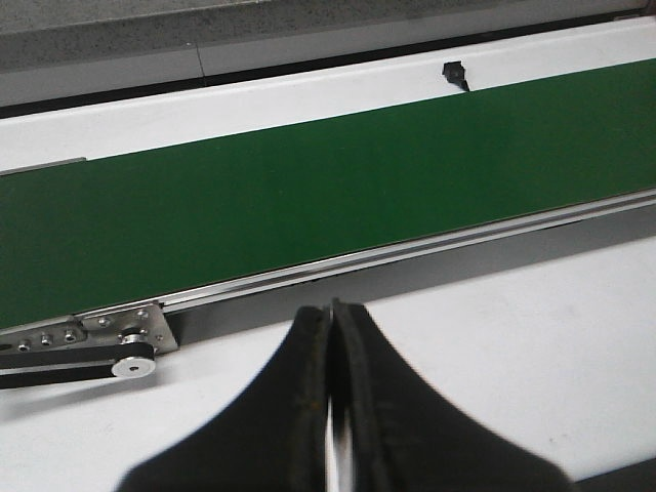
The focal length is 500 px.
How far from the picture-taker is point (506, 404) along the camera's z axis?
355 millimetres

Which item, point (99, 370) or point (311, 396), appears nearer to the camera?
point (311, 396)

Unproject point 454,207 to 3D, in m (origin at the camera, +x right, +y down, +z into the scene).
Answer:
(0.095, -0.012, 0.378)

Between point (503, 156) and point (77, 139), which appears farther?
point (77, 139)

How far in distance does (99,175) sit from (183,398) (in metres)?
0.19

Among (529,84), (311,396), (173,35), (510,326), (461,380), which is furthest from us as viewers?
(173,35)

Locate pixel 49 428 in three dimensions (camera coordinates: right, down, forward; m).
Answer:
(-0.193, 0.142, 0.350)

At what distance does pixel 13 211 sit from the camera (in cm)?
38.7

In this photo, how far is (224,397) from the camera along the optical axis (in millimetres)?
363

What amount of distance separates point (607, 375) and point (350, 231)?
0.21 meters

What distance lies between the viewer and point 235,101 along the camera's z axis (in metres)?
0.58

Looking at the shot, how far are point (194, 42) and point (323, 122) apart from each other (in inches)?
8.24

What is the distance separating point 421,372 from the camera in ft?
1.21

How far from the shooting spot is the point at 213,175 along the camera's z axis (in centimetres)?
40.6

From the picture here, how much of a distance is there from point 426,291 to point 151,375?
0.733 feet

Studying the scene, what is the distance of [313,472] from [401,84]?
0.57 meters

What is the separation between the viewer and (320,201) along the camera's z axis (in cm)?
38.6

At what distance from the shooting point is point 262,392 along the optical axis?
0.08 m

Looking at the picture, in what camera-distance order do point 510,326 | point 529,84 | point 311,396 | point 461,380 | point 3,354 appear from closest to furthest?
point 311,396
point 3,354
point 461,380
point 510,326
point 529,84

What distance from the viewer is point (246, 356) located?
0.38m

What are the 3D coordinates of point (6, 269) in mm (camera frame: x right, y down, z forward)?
(-224, 32, 353)

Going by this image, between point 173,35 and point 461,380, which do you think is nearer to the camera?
point 461,380

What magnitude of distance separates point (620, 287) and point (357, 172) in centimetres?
23.3
